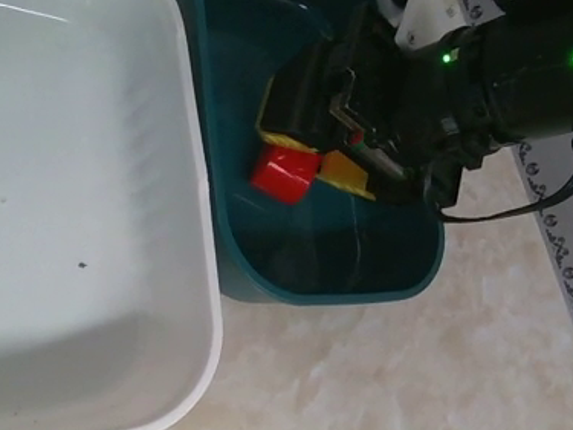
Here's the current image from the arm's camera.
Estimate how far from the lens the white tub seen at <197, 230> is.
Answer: About 301mm
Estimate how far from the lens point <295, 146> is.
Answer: About 339mm
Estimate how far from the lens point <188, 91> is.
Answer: About 313mm
